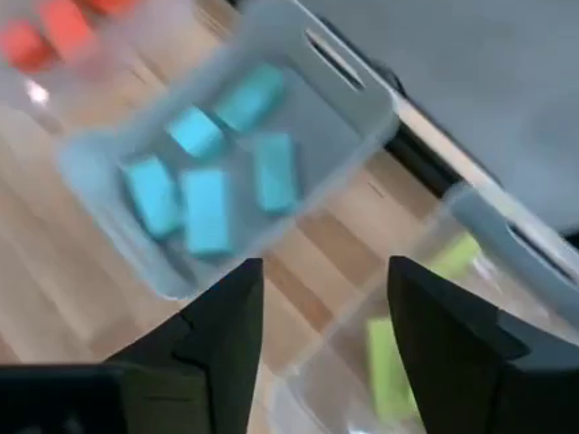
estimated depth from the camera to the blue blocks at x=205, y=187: 318 millimetres
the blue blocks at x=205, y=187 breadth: 30 millimetres
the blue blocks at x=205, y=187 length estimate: 63 millimetres
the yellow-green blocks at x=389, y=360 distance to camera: 283 millimetres
